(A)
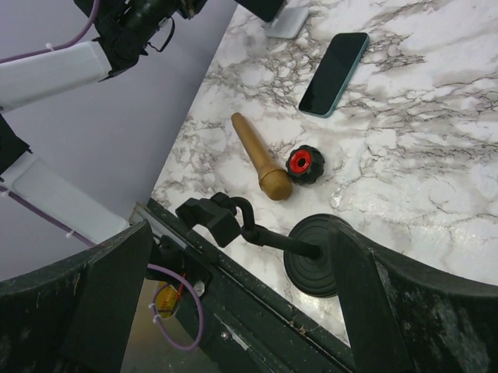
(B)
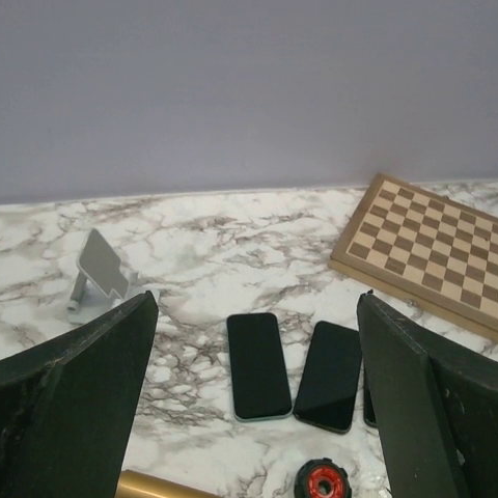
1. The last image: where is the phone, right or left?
right
